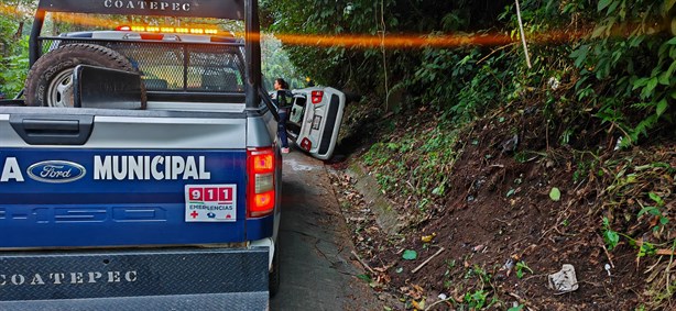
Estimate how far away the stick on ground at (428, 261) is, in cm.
411.1
